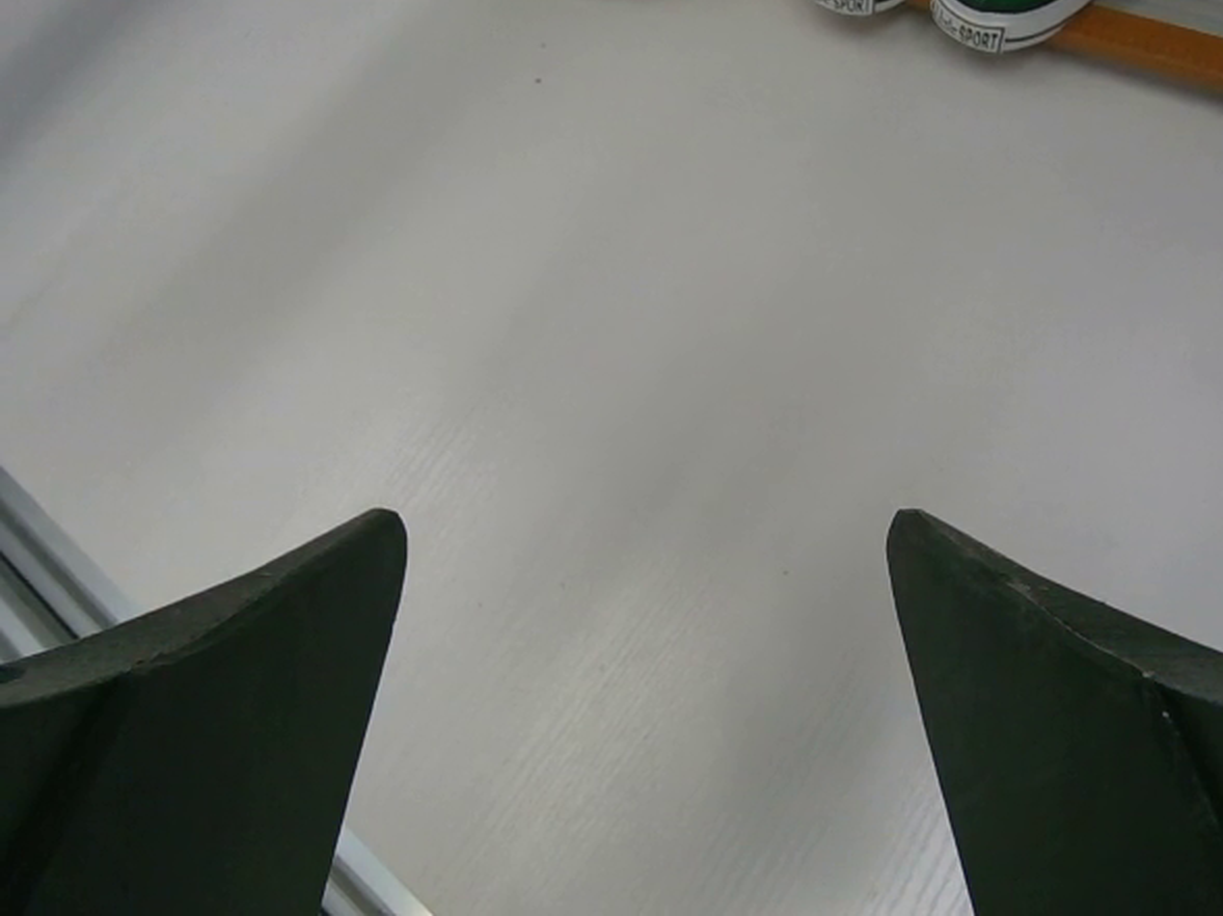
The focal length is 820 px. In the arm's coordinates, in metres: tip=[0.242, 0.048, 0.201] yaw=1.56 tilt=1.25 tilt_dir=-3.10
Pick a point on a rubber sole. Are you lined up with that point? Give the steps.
Rubber sole: pixel (985, 32)
Going straight down, the gripper lands at: (728, 647)
Error right in the picture ≈ 0.125 m
Error up in the picture ≈ 0.254 m
Picture right, in the arm's axes = (cos(yaw), sin(yaw)) = (cos(1.56), sin(1.56)) = (0.011, 1.000)
Picture up, in the arm's axes = (-sin(yaw), cos(yaw)) = (-1.000, 0.011)
Move = error right × picture right + error up × picture up = 0.125 × (0.011, 1.000) + 0.254 × (-1.000, 0.011) = (-0.253, 0.128) m
Goal = tip + move = (0.242, 0.048) + (-0.253, 0.128) = (-0.011, 0.176) m
Distance to move = √((-0.253)² + 0.128²) = 0.284 m
Lined up (within 0.02 m)? 0.284 ≥ 0.02, so no
